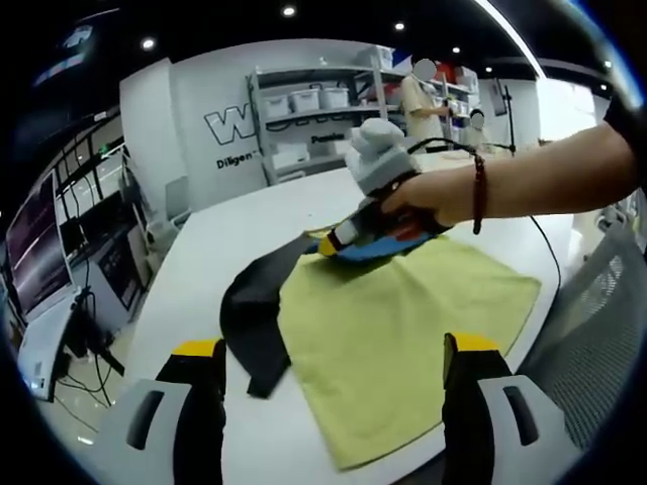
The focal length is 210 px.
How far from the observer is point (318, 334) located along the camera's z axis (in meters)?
0.243

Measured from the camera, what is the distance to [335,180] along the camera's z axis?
96.1 cm

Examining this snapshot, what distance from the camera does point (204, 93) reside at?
183.2 centimetres

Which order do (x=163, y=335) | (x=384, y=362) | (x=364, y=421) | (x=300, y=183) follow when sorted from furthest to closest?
(x=300, y=183), (x=163, y=335), (x=384, y=362), (x=364, y=421)

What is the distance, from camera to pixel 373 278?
12.75 inches

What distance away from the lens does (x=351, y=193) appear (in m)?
0.740

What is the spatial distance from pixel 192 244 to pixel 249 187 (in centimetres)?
212.8

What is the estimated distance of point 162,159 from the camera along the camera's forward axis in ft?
5.554

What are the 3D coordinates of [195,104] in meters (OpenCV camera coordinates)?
(-1.608, -1.679, 1.837)

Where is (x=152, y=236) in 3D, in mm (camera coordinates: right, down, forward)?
(-1939, -61, 1785)

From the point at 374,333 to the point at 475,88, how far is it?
5736 mm

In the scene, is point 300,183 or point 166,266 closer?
point 166,266

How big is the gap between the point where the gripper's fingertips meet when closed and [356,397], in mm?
113

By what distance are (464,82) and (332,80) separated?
3154mm

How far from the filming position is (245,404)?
0.171m

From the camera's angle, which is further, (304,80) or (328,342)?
(304,80)

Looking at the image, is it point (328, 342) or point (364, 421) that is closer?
point (364, 421)

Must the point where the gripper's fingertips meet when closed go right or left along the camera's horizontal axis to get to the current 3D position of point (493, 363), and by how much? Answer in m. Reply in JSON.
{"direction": "right", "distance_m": 0.071}

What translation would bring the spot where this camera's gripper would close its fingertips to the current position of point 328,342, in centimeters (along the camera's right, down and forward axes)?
(0.3, 6.6, 10.9)

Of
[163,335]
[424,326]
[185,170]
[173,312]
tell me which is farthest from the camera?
[185,170]

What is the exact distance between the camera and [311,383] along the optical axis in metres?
0.189

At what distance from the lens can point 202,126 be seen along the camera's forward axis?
6.549 feet

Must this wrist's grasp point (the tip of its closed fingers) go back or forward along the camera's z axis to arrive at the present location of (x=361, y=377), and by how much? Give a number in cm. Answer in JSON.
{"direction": "forward", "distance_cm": 6.3}

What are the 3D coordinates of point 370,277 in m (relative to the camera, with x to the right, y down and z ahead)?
(0.067, 0.054, 0.329)

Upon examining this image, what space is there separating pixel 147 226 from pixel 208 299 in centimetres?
225.8

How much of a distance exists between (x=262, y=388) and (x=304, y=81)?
121.66 inches

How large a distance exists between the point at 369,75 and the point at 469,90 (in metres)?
2.799
